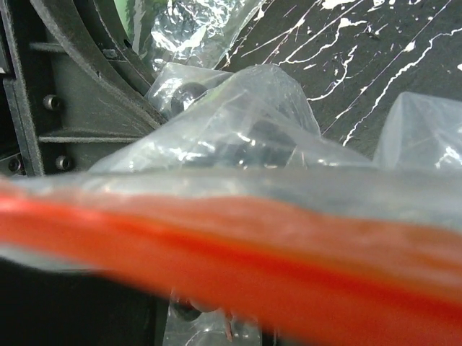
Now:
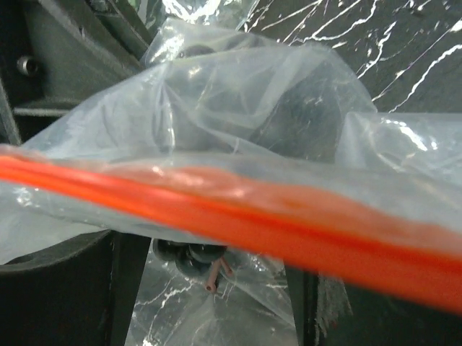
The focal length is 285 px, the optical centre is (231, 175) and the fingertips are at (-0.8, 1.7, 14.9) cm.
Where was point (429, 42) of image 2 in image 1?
[387, 61]
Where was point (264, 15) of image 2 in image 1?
[243, 44]
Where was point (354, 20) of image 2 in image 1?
[321, 45]
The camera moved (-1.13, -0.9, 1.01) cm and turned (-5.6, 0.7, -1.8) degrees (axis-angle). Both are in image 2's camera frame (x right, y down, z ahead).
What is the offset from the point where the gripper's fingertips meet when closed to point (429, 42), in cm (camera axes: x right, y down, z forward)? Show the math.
Same point in image 1: (387, 61)
Lens distortion: small
Without the rotation = (387, 61) rotated by (5.6, -0.7, 1.8) degrees = (393, 33)
Shift in x = 393 - 429 = -36 px
Pixels from centre = 393 - 231 = 162 px
Depth = (focal length * move right - pixels from centre * move ahead) / shift = (285 * (-1.13) - 162 * 1.01) / (-36) = (-322.05 - 163.62) / (-36) = -485.67 / (-36) = 13.5 cm
Right of the camera: about 9.5 cm
Down from the camera: about -6.4 cm
From the fingertips = (right, down, depth) - fingertips = (9.5, -6.4, 13.5) - (-0.8, 1.7, 14.9) = (10.3, -8.1, -1.4) cm
Between the fingers? no
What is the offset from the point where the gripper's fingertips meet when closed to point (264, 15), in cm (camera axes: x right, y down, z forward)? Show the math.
Same point in image 1: (243, 44)
Lens distortion: small
Without the rotation = (243, 44) rotated by (5.6, -0.7, 1.8) degrees = (245, 9)
Shift in x = 245 - 264 = -19 px
Pixels from centre = 245 - 231 = 14 px
Depth = (focal length * move right - pixels from centre * move ahead) / shift = (285 * (-1.13) - 14 * 1.01) / (-19) = (-322.05 - 14.14) / (-19) = -336.19 / (-19) = 17.7 cm
Right of the camera: about 2.1 cm
Down from the camera: about -10.1 cm
From the fingertips = (right, down, depth) - fingertips = (2.1, -10.1, 17.7) - (-0.8, 1.7, 14.9) = (2.9, -11.8, 2.8) cm
Between the fingers? no
